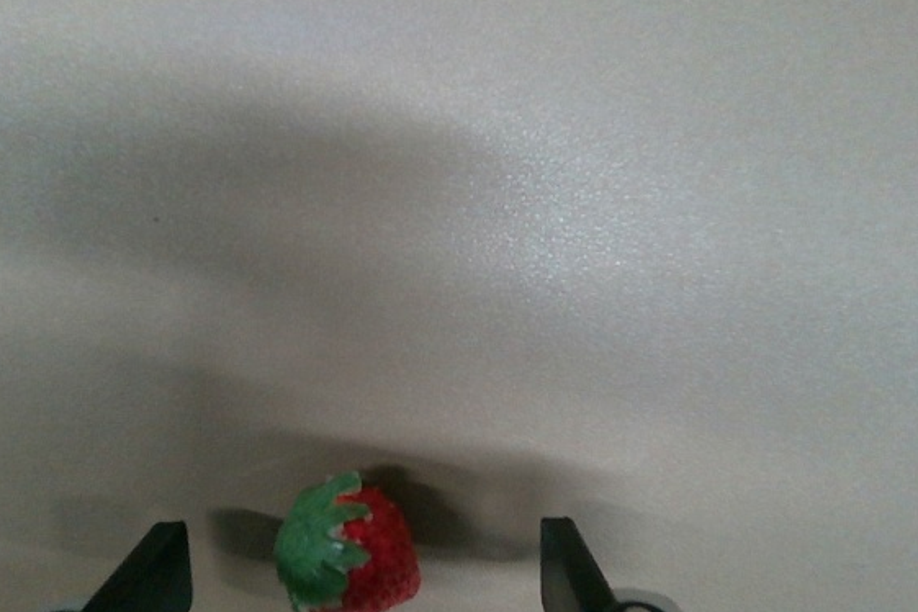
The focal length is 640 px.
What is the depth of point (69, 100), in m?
0.136
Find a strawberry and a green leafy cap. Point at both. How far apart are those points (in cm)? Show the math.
Strawberry: pixel (347, 563), depth ~ 13.6 cm
Green leafy cap: pixel (315, 558), depth ~ 13.7 cm
Gap in the image plane ~ 0.7 cm
Depth gap = 13.7 - 13.6 = 0.1 cm
Straight-line distance = sqrt(gap in the image plane**2 + depth gap**2) = sqrt(0.7**2 + 0.1**2) = 0.7 cm
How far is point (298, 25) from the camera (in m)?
0.135
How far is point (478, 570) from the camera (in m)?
0.161
